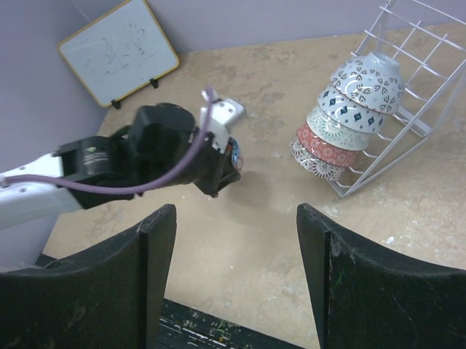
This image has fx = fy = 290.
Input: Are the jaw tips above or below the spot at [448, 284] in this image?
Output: above
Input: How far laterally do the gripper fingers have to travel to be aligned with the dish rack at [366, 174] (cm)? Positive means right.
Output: 22.9
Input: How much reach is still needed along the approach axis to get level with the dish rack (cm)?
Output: 24.0
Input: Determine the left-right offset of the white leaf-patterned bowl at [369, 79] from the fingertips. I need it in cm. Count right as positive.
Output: 18.4
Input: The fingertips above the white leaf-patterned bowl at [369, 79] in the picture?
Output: no
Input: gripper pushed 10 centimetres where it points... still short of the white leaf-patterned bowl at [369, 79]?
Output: yes
